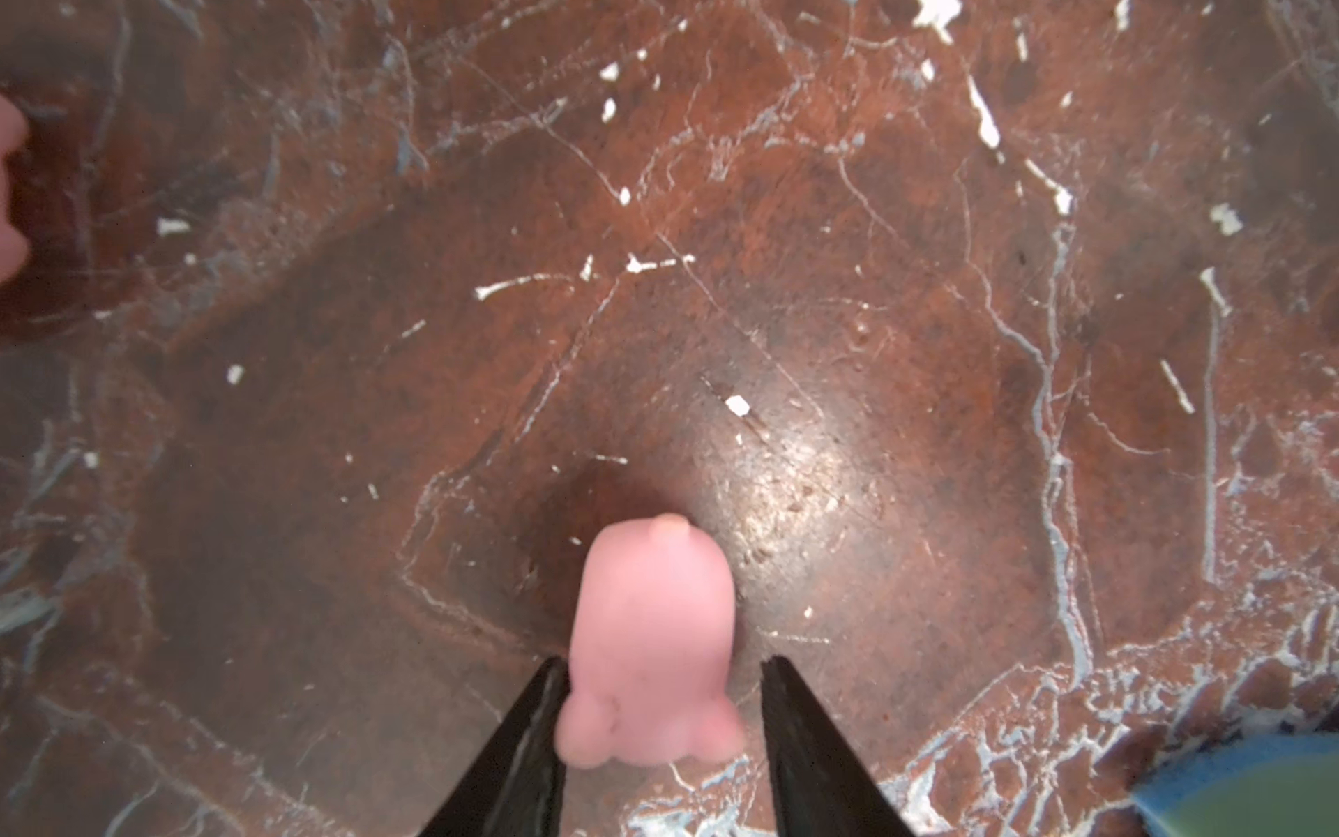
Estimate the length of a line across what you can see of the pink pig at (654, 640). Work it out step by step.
Physical span ≈ 3.0 cm
Edges: (571, 646), (732, 635)
Span in pixels = √((732 − 571)² + (646 − 635)²) = 161 px
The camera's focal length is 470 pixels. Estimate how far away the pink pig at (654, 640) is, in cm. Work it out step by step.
Depth = focal length × physical span / span in pixels = 470 × 3.0 / 161 = 8.8 cm
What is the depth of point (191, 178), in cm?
8.4
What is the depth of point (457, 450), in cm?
9.6
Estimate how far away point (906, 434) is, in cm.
10.5
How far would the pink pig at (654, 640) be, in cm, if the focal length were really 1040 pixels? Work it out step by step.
Depth = focal length × physical span / span in pixels = 1040 × 3.0 / 161 = 19.4 cm
